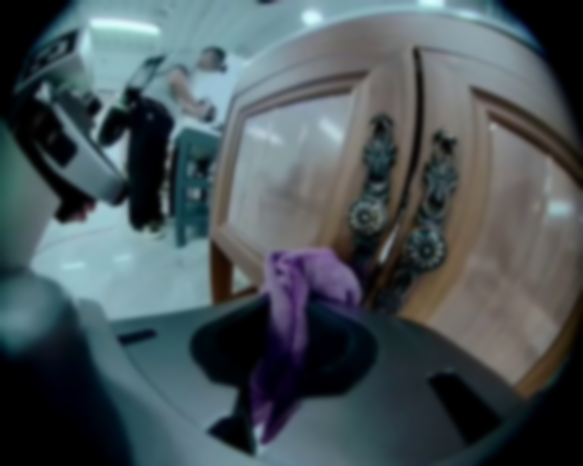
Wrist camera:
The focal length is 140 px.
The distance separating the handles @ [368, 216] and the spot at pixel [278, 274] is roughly 3 in.
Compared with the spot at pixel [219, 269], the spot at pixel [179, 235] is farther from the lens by 18 in.
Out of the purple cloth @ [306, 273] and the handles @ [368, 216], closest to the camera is the handles.
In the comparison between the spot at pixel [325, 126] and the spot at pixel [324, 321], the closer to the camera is the spot at pixel [324, 321].
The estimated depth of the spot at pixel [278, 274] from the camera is 4 in.
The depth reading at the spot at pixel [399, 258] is 3 in.
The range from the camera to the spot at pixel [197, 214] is 36 in.
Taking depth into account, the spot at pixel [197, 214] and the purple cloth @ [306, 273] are 43 in apart.
